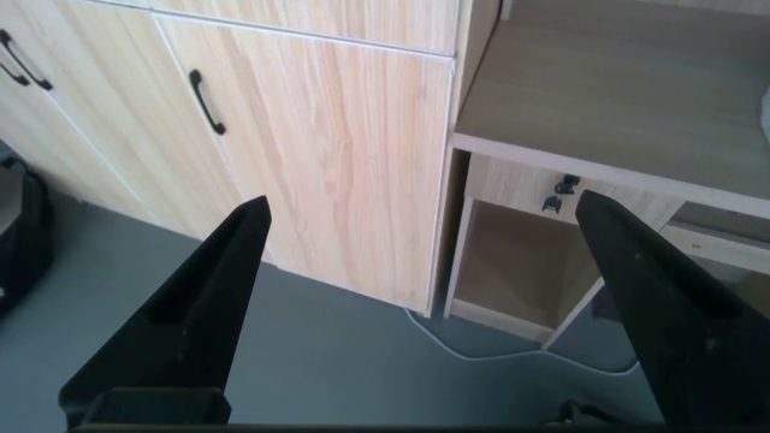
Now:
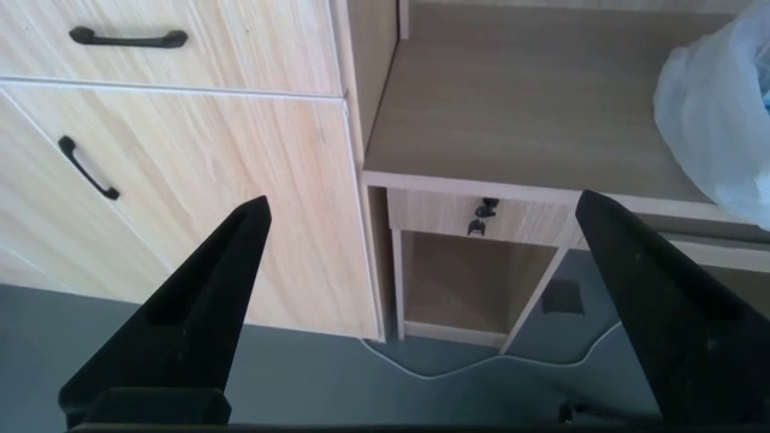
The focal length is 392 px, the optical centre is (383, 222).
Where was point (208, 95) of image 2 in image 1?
[329, 42]
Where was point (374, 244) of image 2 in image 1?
[446, 210]
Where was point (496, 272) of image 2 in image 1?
[551, 268]
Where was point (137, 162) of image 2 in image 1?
[249, 101]
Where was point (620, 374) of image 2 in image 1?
hidden
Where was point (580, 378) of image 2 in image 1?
[622, 388]
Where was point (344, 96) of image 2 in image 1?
[454, 56]
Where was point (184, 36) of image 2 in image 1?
out of view
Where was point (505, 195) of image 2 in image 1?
[589, 174]
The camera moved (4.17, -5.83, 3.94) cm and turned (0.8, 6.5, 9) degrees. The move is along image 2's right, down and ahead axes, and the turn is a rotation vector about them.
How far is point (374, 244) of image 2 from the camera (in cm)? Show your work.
Match in image 1: (446, 210)
Lens distortion: small
With the camera's turn undone = (446, 210) rotated by (-0.8, -6.5, -9) degrees = (399, 209)
Parallax in y = 209 - 244 = -35 px
Pixels from centre = 209 - 222 = -13 px
Depth = (focal length × move down - pixels from centre × move ahead) / parallax = (392 × (-5.83) - (-13) × 3.94) / (-35) = (-2285.36 - (-51.22)) / (-35) = -2234.14 / (-35) = 63.8 cm
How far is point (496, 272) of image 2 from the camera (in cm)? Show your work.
Match in image 1: (551, 268)
Lens distortion: small
With the camera's turn undone = (551, 268) rotated by (-0.8, -6.5, -9) degrees = (506, 249)
Parallax in y = 249 - 272 = -23 px
Pixels from centre = 249 - 222 = 27 px
Depth = (focal length × move down - pixels from centre × move ahead) / parallax = (392 × (-5.83) - 27 × 3.94) / (-23) = (-2285.36 - 106.38) / (-23) = -2391.74 / (-23) = 104.0 cm
